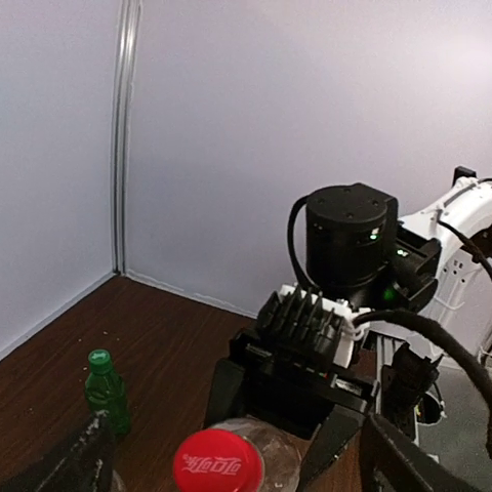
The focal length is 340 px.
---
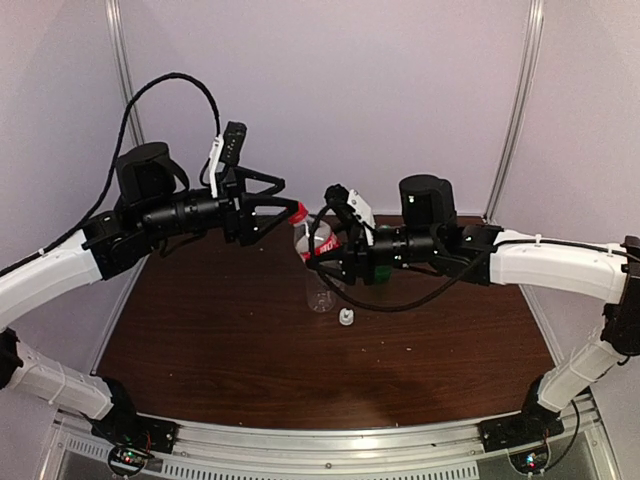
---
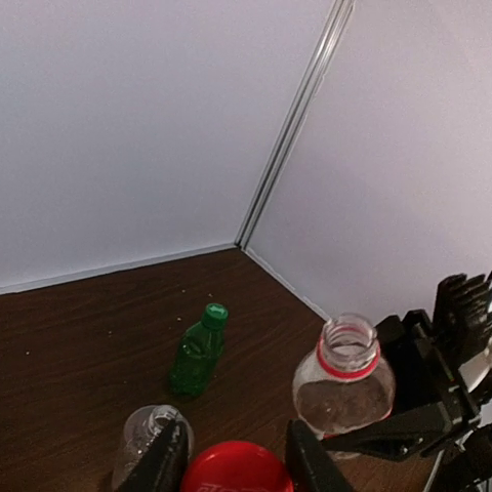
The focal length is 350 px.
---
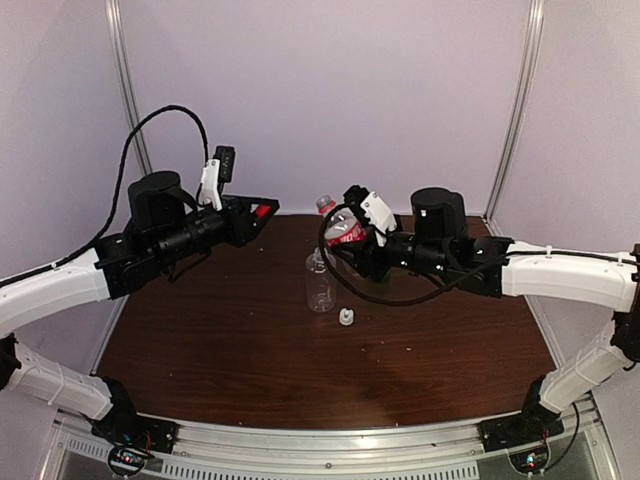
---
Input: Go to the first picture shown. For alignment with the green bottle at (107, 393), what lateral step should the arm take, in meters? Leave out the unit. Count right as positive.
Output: -0.176
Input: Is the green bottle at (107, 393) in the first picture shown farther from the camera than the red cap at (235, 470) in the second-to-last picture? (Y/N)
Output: Y
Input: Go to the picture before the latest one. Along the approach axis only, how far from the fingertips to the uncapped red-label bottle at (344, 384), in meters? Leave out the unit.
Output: 0.055
